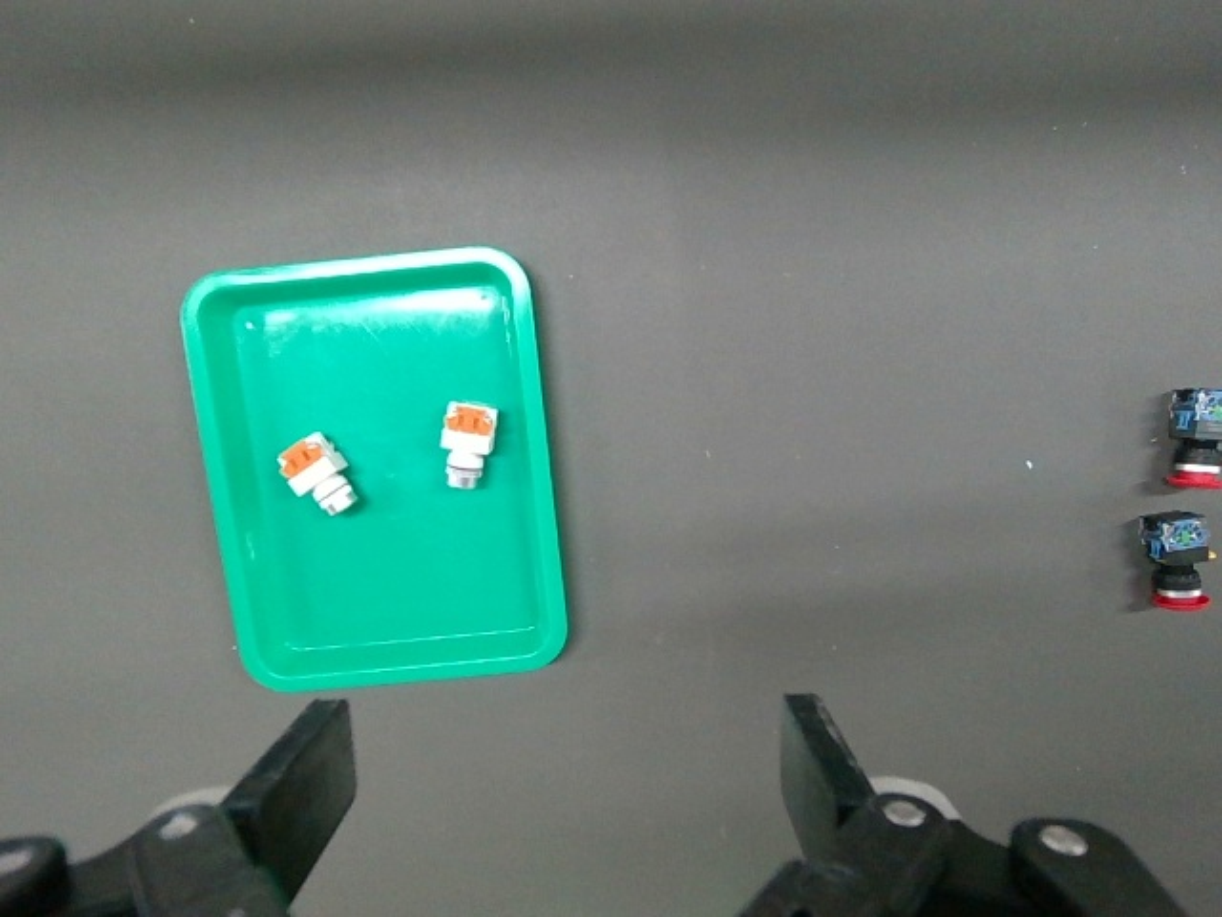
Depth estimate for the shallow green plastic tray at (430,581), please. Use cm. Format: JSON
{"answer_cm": 61.0}
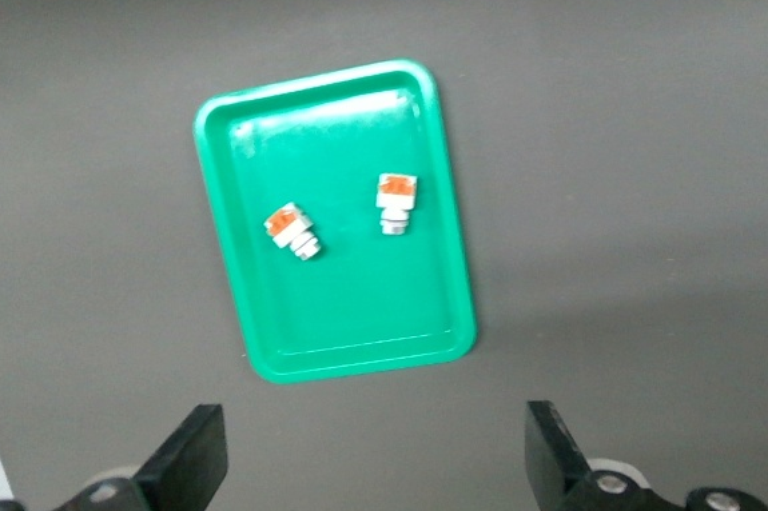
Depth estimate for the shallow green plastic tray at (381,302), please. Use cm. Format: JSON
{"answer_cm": 60.5}
